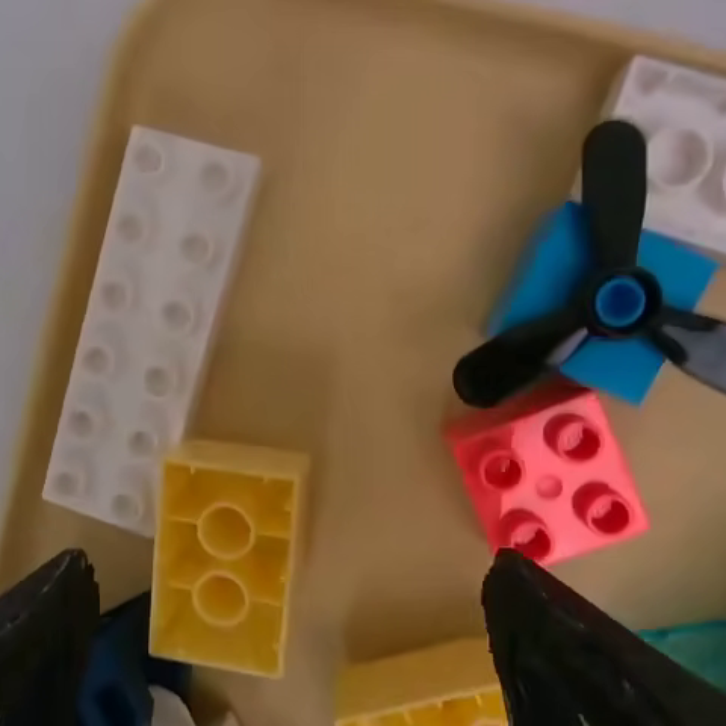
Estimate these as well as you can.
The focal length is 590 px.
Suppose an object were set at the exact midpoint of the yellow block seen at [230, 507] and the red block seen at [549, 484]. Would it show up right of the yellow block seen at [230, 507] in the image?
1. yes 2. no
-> 1
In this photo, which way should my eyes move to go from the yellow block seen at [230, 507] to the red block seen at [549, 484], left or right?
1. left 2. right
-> 2
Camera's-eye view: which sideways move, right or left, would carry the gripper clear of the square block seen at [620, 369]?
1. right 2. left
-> 2
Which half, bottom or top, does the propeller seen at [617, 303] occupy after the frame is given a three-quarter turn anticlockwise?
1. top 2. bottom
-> 2
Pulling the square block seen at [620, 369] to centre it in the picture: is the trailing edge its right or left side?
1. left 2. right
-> 2
